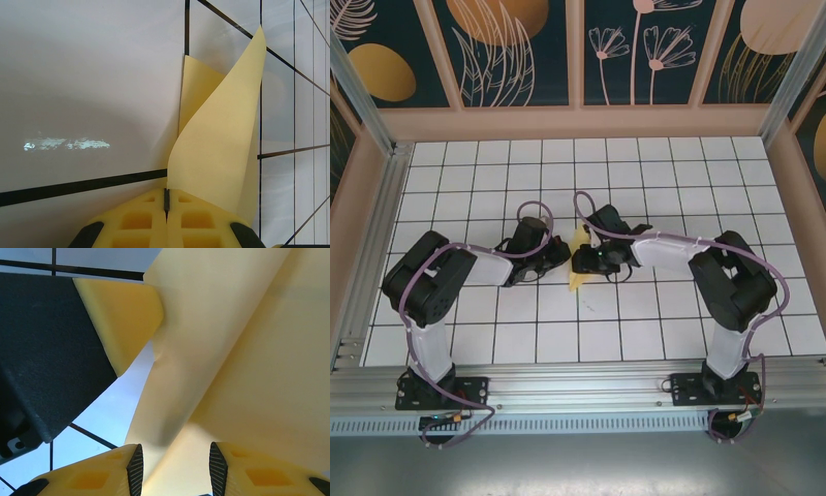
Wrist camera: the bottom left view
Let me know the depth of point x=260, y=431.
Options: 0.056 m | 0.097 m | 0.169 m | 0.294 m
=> 0.097 m
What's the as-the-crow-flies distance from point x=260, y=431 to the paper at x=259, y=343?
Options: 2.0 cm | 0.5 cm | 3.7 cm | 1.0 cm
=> 3.7 cm
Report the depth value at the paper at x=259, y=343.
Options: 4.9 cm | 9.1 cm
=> 9.1 cm
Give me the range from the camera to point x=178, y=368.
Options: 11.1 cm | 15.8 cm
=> 11.1 cm
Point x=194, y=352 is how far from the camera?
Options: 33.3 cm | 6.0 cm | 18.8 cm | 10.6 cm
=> 10.6 cm
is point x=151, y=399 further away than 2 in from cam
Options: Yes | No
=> Yes
